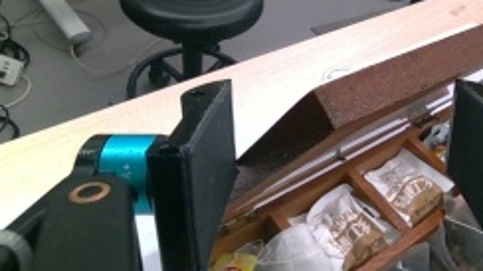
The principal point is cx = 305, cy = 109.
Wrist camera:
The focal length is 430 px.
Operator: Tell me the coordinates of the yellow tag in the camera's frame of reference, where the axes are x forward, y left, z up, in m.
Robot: (0.238, 0.040, -0.088)
